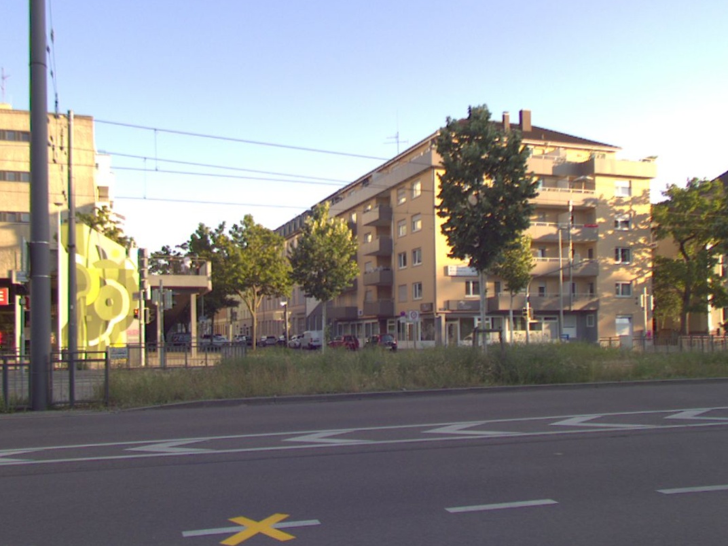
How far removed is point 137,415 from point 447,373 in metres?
7.04

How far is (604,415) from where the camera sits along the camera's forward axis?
411 inches

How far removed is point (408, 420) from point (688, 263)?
50512 mm

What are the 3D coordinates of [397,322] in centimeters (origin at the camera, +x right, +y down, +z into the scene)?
(254, 382, 5297)

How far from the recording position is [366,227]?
64.6 m

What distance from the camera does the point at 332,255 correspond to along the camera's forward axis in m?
26.5

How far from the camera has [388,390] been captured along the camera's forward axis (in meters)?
13.4

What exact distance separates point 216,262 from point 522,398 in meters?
38.8

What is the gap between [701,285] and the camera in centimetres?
5859

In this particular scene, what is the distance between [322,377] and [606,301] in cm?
4750

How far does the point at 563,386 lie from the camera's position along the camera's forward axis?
14.1m

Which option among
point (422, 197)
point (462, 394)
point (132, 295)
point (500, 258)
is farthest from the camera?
point (422, 197)

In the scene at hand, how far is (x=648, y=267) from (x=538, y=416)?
53658 mm

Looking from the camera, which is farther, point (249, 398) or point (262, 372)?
point (262, 372)

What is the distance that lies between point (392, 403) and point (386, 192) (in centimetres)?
5157

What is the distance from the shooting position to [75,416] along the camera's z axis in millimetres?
10498

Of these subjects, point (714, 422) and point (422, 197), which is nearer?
point (714, 422)

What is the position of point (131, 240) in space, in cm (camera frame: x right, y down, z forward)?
(-1775, -243, 5087)

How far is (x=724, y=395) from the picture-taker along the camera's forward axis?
13018 millimetres

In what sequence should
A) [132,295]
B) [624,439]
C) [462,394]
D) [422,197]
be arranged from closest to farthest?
[624,439] → [462,394] → [132,295] → [422,197]

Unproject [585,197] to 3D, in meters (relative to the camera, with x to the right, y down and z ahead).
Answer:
(17.96, -5.92, 57.21)

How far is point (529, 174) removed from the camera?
15.8 metres

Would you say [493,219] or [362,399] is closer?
[362,399]
